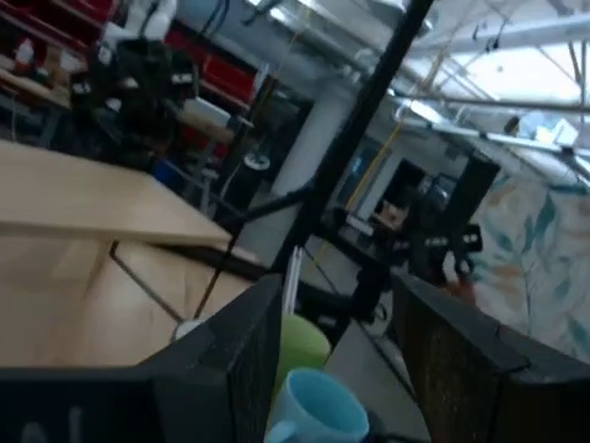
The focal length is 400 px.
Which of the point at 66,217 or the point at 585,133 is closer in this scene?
the point at 66,217

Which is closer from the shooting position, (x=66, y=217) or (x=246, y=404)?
(x=246, y=404)

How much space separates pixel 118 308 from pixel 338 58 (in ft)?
13.201

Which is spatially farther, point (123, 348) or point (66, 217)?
point (123, 348)

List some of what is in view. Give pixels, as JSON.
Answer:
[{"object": "blue mug", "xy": [316, 406]}]

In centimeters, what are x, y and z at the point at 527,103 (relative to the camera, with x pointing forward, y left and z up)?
(358.4, -214.6, 108.1)

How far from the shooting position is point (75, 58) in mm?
2668

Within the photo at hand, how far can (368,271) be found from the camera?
938 millimetres

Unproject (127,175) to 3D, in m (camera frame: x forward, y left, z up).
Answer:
(0.563, 0.235, 0.065)

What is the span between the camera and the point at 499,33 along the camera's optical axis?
10.213ft

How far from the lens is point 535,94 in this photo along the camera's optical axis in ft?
11.631

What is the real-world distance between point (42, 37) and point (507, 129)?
4.157m

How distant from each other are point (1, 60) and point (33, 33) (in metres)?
0.317

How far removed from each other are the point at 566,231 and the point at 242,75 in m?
2.851

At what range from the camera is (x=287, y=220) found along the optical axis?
0.920m

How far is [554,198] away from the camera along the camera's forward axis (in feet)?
7.833

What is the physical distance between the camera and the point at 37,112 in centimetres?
272.4

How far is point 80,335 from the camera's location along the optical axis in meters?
0.441
